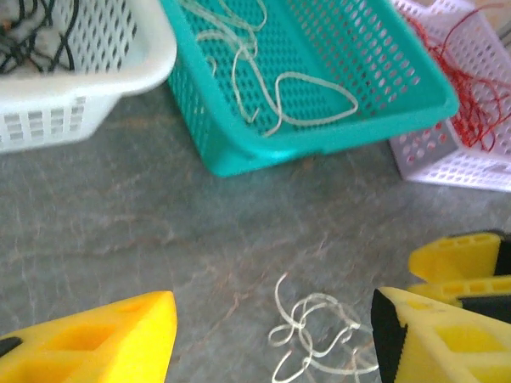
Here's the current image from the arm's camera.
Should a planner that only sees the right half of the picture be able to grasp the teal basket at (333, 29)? yes
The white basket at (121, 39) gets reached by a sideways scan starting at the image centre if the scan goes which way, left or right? left
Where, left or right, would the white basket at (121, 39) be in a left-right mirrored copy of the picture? right
